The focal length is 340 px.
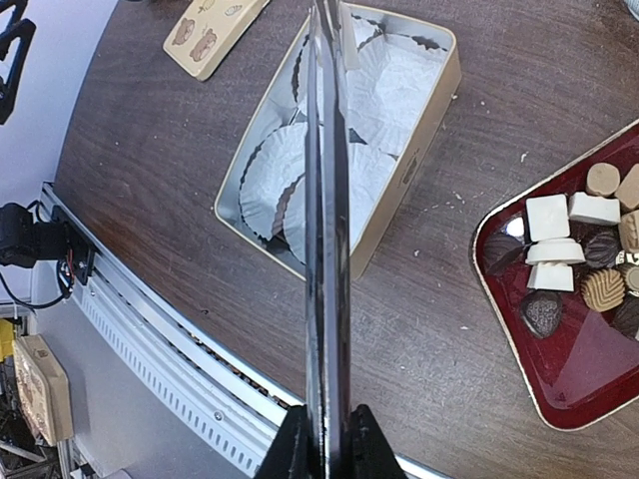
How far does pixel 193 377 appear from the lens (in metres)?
0.328

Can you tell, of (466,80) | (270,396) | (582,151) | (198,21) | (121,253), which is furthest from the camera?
(121,253)

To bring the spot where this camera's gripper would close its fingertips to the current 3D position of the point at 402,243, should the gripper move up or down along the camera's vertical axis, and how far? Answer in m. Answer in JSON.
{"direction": "up", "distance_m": 0.049}

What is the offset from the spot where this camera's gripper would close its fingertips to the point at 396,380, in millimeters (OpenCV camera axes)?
(54, 55, 147)

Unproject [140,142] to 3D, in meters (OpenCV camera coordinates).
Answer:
(-0.236, -0.121, 0.380)

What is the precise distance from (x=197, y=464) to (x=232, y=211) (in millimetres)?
313

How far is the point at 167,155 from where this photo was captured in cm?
35.3

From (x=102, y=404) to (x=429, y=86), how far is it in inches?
24.28

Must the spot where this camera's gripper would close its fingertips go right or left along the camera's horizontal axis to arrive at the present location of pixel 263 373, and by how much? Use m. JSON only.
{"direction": "left", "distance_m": 0.058}

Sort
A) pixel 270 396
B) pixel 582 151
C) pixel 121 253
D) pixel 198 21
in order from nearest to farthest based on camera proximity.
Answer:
pixel 582 151 < pixel 270 396 < pixel 198 21 < pixel 121 253

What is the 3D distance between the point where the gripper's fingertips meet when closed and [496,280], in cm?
16.1

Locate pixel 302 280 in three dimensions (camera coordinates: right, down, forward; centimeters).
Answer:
(-1.8, 3.6, 27.5)

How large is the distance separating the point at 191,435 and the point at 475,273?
0.351m

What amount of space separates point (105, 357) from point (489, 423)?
0.494 meters

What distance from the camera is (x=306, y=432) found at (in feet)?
0.244

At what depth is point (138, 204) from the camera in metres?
0.375

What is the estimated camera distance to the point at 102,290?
40.7cm

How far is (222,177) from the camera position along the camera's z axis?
0.314m

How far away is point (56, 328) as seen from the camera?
0.501 meters

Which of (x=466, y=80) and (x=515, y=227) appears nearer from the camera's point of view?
(x=515, y=227)

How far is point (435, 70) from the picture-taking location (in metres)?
0.216

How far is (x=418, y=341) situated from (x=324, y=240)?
0.591 ft

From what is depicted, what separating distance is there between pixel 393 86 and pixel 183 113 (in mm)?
240

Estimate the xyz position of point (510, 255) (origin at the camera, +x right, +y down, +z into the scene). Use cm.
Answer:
(11.4, 1.2, 18.7)

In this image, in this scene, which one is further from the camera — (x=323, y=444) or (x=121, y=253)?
(x=121, y=253)

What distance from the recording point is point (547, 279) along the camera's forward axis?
0.568ft

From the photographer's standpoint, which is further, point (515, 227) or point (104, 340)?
point (104, 340)
